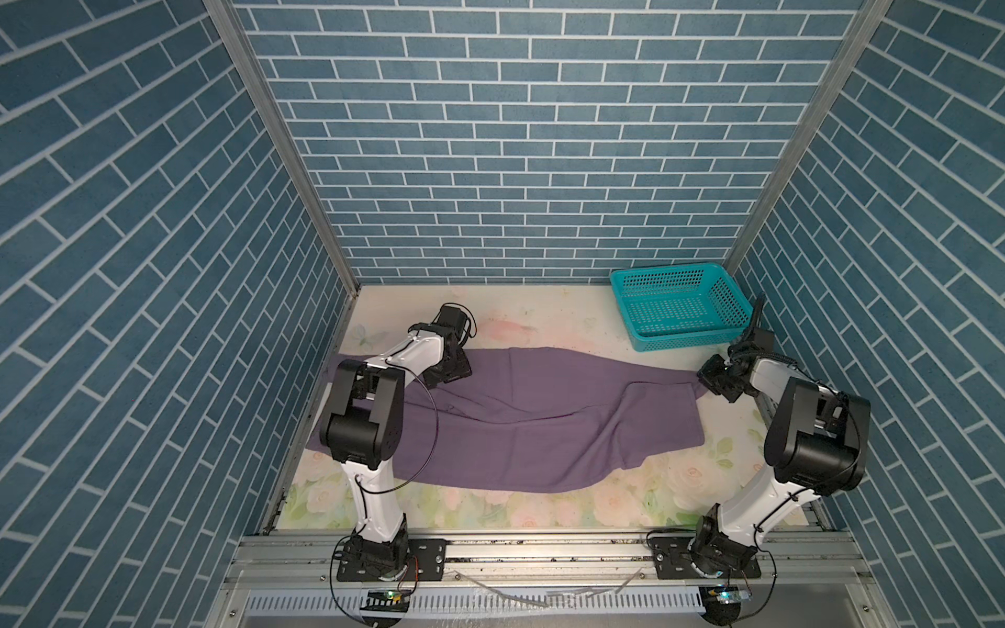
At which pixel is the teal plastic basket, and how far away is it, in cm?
(659, 306), 118.8 cm
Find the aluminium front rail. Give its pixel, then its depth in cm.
(819, 560), 77.1 cm
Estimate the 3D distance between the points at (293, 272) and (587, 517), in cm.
89.8
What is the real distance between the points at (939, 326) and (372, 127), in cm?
113.9
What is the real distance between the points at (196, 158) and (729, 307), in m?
1.27
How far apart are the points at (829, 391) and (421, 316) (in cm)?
95.5
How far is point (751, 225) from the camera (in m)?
1.07
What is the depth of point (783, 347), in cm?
98.4
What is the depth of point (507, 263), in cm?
120.8
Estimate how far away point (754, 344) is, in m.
0.79
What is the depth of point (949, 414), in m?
0.60
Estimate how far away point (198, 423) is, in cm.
66.9
